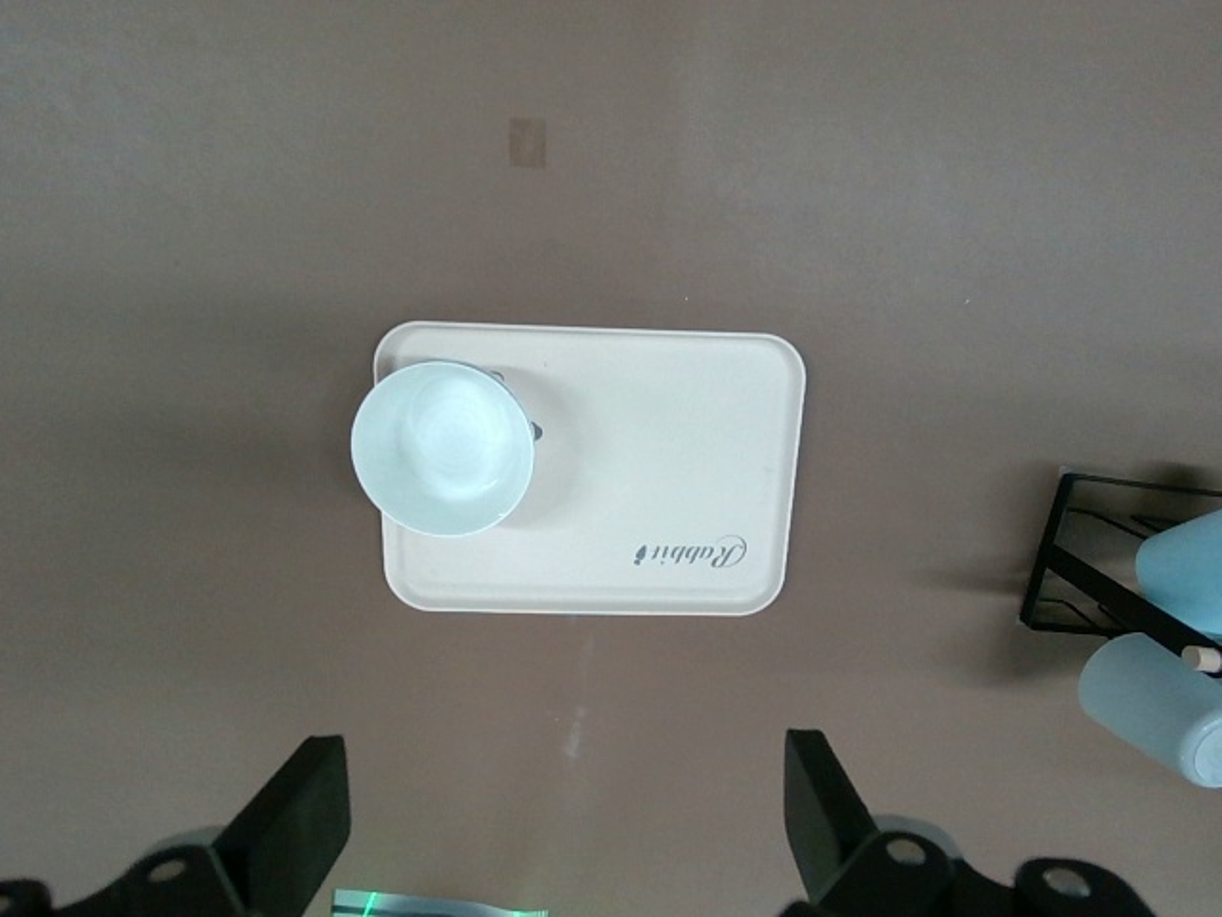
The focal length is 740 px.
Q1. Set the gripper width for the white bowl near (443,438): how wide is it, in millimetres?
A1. My estimate is 119mm.

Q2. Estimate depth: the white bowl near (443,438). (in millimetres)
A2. That's 525mm.

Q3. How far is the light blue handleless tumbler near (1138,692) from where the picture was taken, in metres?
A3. The light blue handleless tumbler near (1138,692) sits about 0.484m away.

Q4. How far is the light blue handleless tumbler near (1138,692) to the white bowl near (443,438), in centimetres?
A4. approx 49.9cm

